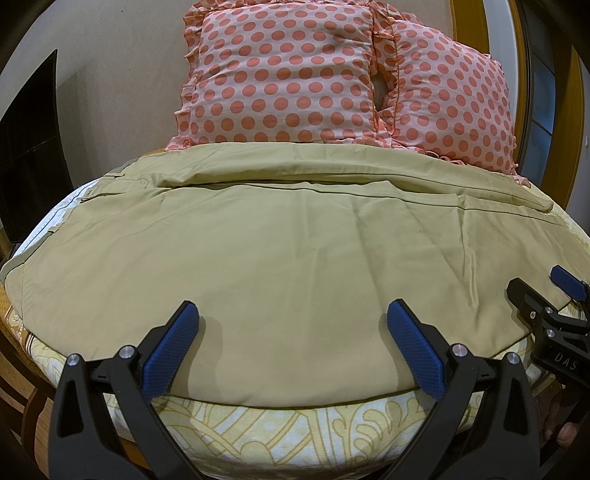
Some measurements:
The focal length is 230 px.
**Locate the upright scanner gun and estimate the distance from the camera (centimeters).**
Not in this picture

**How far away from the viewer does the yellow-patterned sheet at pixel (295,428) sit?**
7.0 cm

